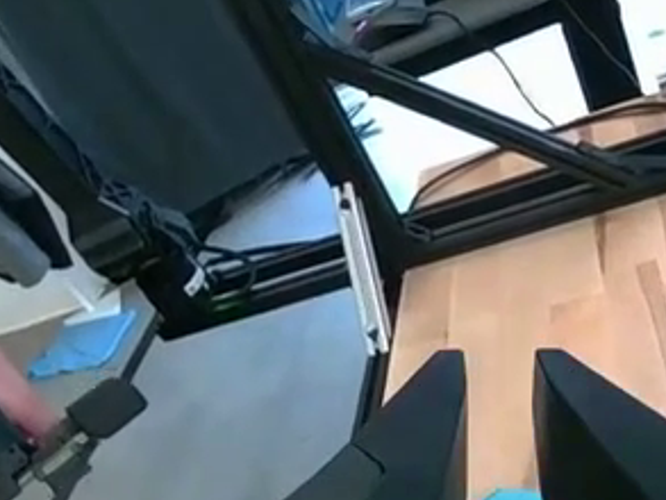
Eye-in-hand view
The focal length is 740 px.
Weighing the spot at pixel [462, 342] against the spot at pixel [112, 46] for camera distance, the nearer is the spot at pixel [462, 342].
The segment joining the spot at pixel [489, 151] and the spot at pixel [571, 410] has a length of 76 cm.
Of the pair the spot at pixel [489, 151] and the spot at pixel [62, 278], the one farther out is the spot at pixel [62, 278].
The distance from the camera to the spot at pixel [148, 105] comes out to 325 cm.
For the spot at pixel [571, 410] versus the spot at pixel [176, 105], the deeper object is the spot at pixel [176, 105].
